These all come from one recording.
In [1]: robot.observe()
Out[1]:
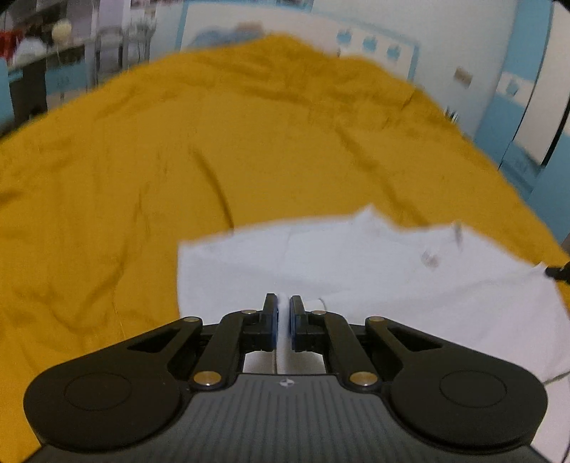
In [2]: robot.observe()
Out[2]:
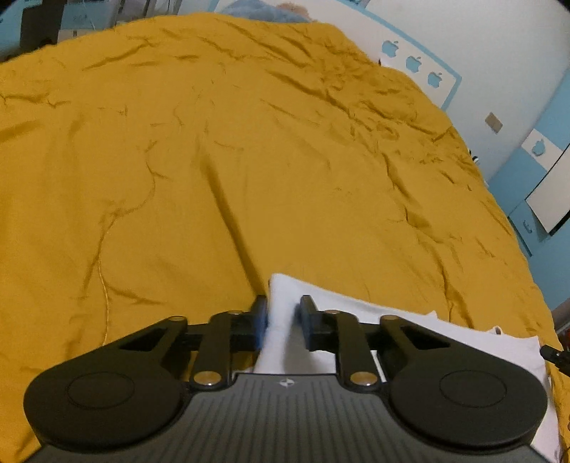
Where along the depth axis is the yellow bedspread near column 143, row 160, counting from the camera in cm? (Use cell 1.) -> 32.9
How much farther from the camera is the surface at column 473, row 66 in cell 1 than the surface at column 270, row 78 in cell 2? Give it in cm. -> 67.1
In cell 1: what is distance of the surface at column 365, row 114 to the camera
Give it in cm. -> 72.9
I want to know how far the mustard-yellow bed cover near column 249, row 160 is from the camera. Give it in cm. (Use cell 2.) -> 27.8
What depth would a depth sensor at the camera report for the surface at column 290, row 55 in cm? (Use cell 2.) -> 78.0
